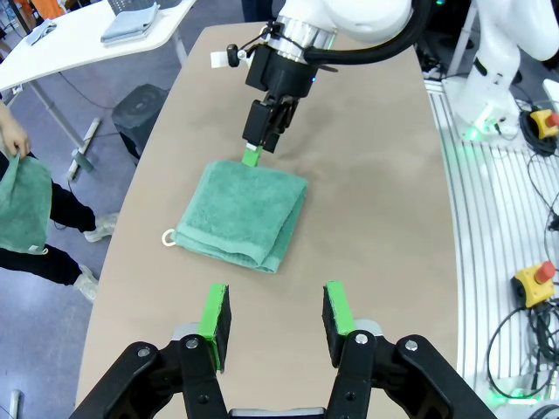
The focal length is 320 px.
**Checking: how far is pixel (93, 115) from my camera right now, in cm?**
200.6

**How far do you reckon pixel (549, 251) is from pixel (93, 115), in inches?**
103.3

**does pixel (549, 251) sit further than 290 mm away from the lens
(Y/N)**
Y

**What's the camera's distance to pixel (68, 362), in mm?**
1218

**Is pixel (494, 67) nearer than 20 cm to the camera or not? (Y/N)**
N

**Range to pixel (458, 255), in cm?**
58.6

